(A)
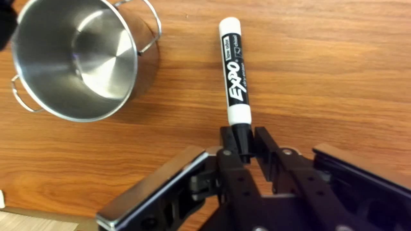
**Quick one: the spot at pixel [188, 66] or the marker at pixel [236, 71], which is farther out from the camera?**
Looks like the spot at pixel [188, 66].

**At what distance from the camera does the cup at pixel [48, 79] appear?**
I'd say 203 mm.

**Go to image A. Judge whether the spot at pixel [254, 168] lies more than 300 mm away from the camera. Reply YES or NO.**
NO.

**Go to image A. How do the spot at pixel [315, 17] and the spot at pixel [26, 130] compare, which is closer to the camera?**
I'd say the spot at pixel [315, 17].

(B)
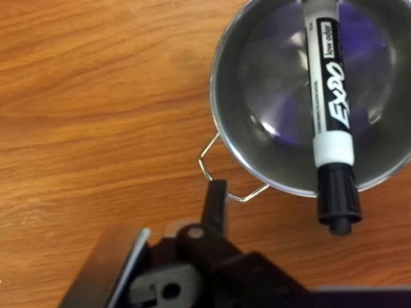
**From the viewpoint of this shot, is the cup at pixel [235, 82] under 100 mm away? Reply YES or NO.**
NO.

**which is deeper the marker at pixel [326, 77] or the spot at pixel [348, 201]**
The marker at pixel [326, 77] lies farther out.

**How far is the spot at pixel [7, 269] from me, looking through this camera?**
Somewhere near 321 mm.

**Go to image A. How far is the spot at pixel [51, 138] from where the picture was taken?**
Approximately 276 mm.

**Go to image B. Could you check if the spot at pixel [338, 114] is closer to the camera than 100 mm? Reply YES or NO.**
NO.

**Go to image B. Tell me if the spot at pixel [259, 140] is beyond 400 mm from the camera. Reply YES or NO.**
NO.

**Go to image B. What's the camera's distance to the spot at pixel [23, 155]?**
290 mm.

